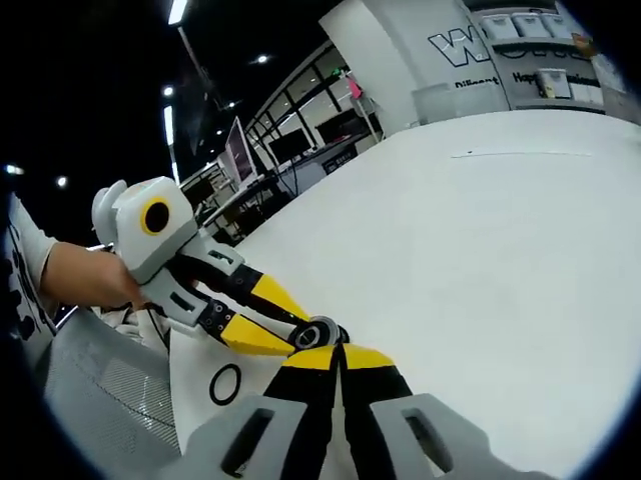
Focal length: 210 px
### Measure how far the point at (x=257, y=239) and the point at (x=300, y=74) are from each other. Answer in mm.
3976 mm

### Which is nearer in depth, the point at (x=257, y=239) or the point at (x=300, y=74)?
The point at (x=257, y=239)

### does the point at (x=385, y=87) sit closer to the lens than the point at (x=171, y=187) does
Answer yes or no.
No

### quick q: the point at (x=474, y=213) farther from cam than the point at (x=474, y=243)? Answer yes or no.
Yes

### Less than 90 mm from the camera: is that where the point at (x=166, y=261) is? Answer yes or no.
No

### Give the 3D distance separating the point at (x=166, y=261) and the point at (x=474, y=213). Answer in mm.
290 mm

